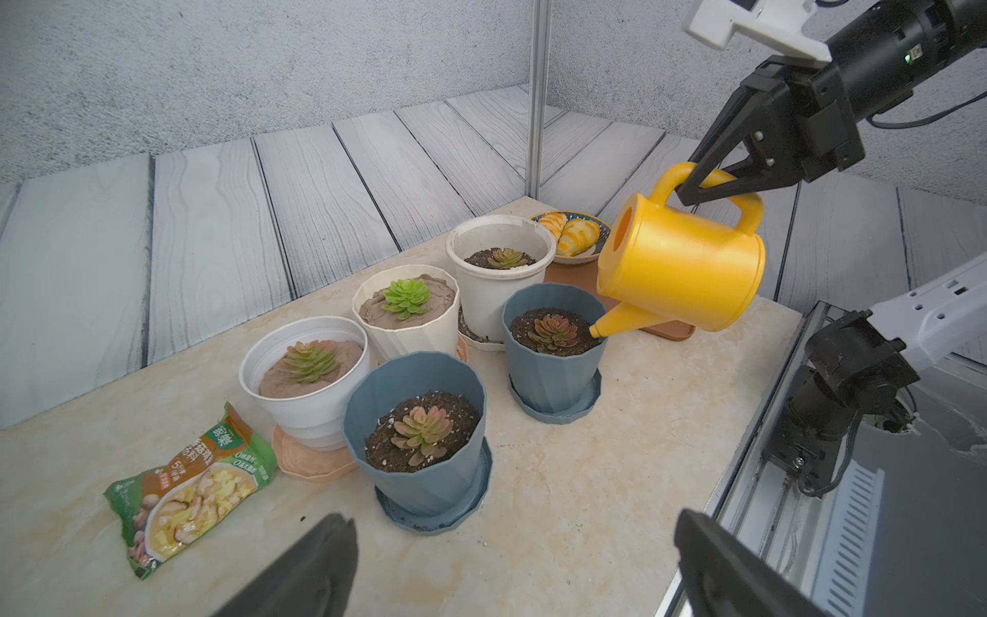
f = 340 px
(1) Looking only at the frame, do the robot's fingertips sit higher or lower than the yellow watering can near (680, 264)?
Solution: lower
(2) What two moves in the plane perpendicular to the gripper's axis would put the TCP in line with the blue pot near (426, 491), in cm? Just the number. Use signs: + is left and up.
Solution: (7.2, -18.0)
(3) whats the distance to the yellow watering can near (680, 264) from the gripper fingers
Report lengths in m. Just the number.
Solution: 0.273
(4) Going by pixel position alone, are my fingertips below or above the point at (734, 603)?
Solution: above
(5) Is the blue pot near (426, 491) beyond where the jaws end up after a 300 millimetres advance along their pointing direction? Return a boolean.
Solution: false
